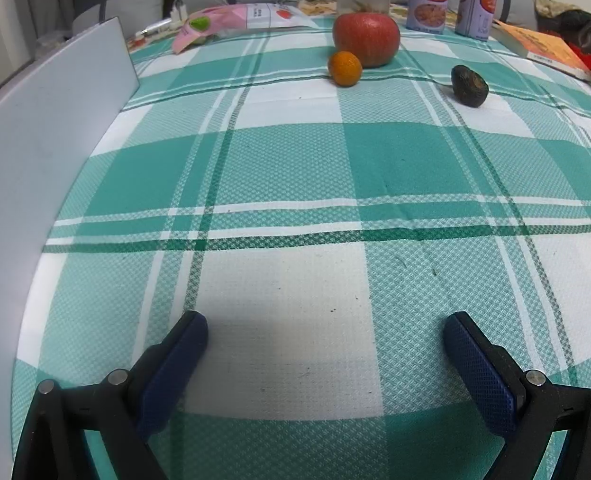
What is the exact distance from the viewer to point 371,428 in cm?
8.7

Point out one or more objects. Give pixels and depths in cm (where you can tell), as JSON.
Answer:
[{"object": "orange book", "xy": [545, 49]}, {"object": "small orange mandarin", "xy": [345, 67], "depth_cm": 20.9}, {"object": "pink packet", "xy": [236, 19], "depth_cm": 33.2}, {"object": "large red apple", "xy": [365, 38], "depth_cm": 21.7}]

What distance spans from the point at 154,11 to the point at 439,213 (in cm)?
141.2

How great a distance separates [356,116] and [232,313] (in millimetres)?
158

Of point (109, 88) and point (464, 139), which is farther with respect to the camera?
point (109, 88)

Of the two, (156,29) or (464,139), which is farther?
(156,29)

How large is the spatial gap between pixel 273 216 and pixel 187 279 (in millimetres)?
53

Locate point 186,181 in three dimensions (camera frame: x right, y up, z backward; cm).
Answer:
(-6.8, 3.6, -17.1)

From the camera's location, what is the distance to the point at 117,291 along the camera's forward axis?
0.130 m

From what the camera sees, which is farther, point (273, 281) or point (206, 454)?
point (273, 281)

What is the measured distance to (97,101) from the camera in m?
0.215

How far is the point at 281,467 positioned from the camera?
0.268 ft

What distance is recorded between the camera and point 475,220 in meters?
0.133

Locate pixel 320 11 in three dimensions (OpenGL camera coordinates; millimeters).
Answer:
(63, 740, -734)

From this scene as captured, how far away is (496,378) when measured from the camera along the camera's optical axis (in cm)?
6.2

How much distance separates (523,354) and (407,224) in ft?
0.279

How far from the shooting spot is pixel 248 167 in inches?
6.81

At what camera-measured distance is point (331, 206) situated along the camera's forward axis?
5.81 inches
